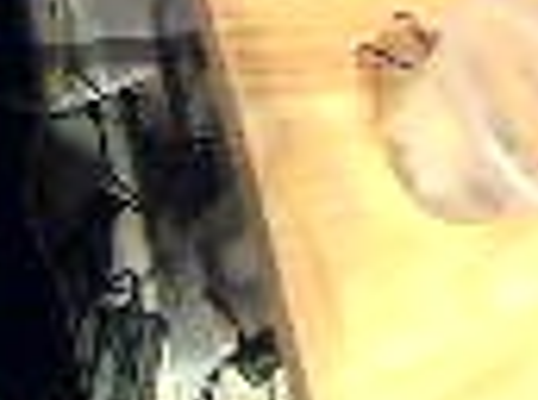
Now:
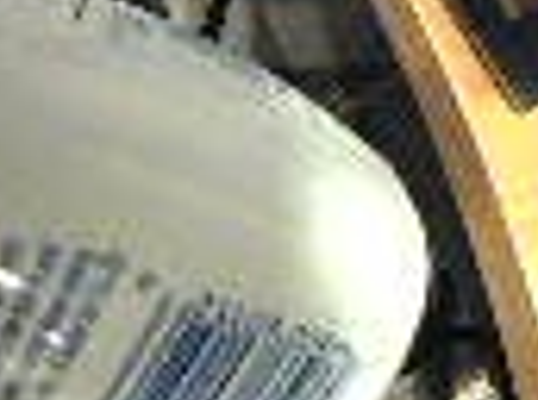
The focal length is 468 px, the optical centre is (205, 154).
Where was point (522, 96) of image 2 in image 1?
out of view
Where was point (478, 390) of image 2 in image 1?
hidden
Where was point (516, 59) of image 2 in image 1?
out of view
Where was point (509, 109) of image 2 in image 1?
out of view
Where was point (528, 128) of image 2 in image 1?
out of view
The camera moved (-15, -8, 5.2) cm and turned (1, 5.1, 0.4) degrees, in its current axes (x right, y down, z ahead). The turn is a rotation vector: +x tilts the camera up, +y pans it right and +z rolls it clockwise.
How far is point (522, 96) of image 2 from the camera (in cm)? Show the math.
Match in image 1: out of view, so can't triangulate
Estimated depth ≈ 21.8 cm
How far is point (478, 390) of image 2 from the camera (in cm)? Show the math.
Match in image 1: hidden, so can't triangulate
Estimated depth ≈ 96.1 cm
